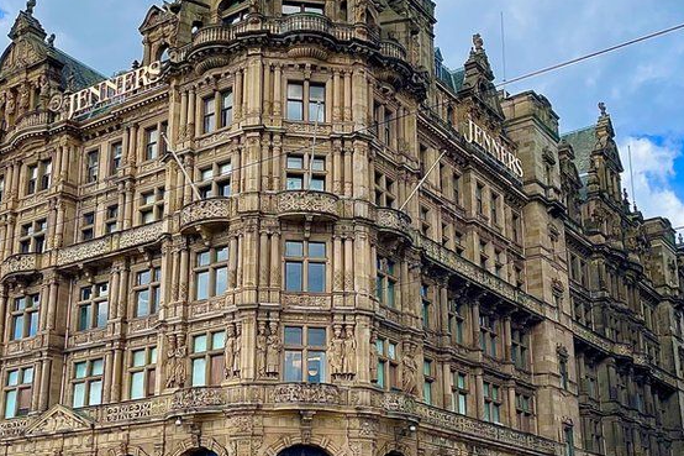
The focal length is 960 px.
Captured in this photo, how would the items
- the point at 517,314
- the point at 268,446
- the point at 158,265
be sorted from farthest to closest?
1. the point at 517,314
2. the point at 158,265
3. the point at 268,446

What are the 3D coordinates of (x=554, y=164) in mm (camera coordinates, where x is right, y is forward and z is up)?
(14724, 66425, 4347)

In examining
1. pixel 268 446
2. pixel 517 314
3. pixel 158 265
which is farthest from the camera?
pixel 517 314

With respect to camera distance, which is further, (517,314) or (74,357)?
(517,314)

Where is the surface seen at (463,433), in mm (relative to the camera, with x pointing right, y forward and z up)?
(5956, 46689, -10043)

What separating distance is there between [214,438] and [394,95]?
19598 mm

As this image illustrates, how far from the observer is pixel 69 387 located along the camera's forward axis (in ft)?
156

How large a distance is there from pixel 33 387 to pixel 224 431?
13.4m

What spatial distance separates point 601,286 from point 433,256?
27.6m

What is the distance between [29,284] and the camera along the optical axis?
168 ft

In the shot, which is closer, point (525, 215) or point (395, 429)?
point (395, 429)

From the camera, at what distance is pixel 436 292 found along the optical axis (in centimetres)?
4928

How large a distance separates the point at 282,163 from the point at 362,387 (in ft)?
36.1

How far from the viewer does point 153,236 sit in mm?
45900

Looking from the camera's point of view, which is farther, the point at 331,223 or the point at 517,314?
the point at 517,314

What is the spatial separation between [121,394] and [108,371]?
55.6 inches

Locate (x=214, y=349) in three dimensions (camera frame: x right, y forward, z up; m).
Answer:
(-5.60, 41.70, -5.30)

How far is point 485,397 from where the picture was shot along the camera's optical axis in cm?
5214

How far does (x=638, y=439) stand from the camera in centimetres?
7134

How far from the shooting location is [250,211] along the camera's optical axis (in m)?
42.2

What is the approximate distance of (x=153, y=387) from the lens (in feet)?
143

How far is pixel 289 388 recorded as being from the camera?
39.0 m

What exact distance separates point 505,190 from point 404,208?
561 inches
